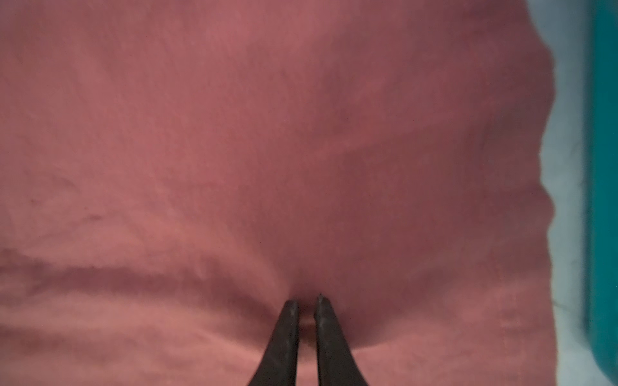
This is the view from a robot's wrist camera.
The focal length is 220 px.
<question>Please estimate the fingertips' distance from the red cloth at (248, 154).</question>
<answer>Around 2.7 in</answer>
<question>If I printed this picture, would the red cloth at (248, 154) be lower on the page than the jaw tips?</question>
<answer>No</answer>
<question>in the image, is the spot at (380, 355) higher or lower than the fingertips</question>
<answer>Lower</answer>
